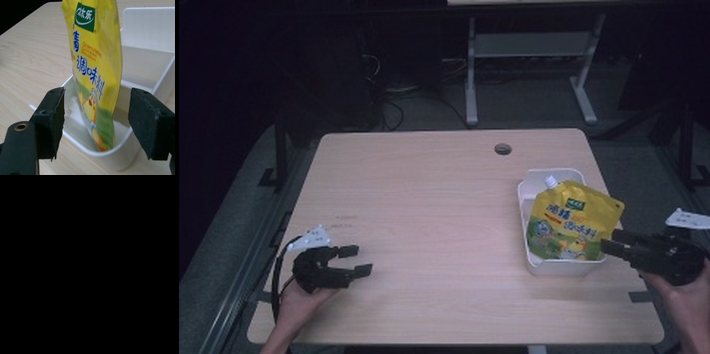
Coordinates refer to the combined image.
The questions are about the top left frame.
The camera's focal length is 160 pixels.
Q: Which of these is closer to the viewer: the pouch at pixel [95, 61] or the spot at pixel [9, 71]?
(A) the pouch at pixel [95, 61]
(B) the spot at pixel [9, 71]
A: A
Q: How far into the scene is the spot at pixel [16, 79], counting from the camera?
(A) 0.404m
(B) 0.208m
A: A
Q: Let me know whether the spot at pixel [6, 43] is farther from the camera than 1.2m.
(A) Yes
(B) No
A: B
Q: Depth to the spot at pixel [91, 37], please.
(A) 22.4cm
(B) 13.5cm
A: B
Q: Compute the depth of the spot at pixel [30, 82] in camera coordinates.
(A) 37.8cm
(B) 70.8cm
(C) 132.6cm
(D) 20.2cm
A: A
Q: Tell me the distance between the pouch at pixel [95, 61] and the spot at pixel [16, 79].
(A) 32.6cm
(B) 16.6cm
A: A
